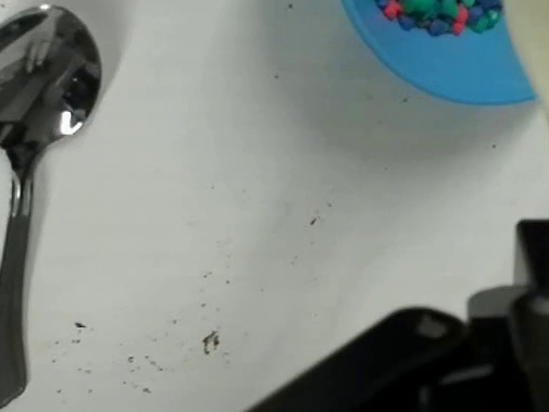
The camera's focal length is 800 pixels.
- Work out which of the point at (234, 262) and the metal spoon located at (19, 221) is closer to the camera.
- the metal spoon located at (19, 221)
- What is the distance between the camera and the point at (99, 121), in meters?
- 0.309 m
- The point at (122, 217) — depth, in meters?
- 0.339 m
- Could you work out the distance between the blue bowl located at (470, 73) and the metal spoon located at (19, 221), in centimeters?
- 17.4 cm
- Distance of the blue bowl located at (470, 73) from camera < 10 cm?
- no
